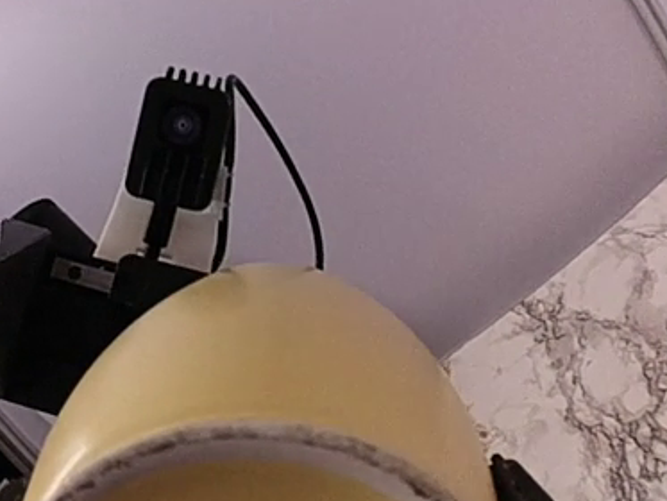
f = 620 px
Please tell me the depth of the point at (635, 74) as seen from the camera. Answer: 719 millimetres.
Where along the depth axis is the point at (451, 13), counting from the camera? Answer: Roughly 678 millimetres from the viewpoint.
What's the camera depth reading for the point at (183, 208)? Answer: About 252 millimetres from the camera.
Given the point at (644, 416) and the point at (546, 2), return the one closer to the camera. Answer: The point at (644, 416) sits closer.
